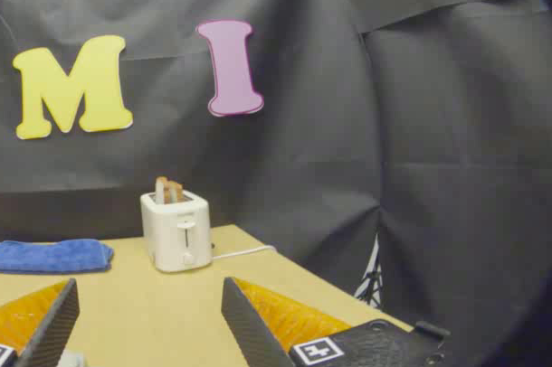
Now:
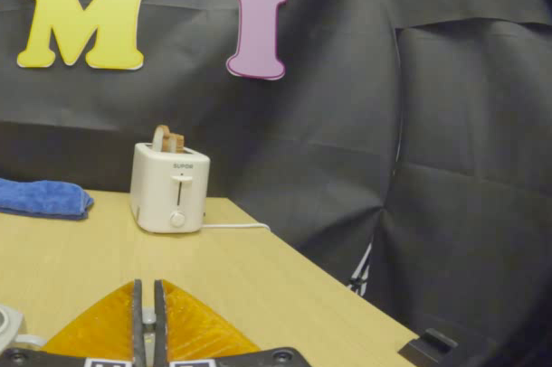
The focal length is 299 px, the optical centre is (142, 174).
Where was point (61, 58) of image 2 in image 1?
[56, 126]
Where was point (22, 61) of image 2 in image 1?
[21, 133]
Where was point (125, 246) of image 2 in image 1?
[148, 287]
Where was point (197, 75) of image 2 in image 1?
[184, 122]
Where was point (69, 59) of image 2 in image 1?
[64, 126]
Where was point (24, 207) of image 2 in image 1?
[55, 268]
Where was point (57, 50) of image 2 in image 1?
[51, 119]
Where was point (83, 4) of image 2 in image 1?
[66, 71]
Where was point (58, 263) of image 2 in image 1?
[98, 314]
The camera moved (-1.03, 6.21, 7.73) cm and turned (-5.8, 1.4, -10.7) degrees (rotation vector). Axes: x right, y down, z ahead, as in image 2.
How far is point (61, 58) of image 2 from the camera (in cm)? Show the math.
Same point in image 1: (56, 126)
Lens distortion: too large to triangulate
Depth by eye ≈ 76.2 cm
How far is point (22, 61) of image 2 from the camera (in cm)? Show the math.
Same point in image 1: (21, 133)
Lens distortion: too large to triangulate
Depth by eye ≈ 76.6 cm
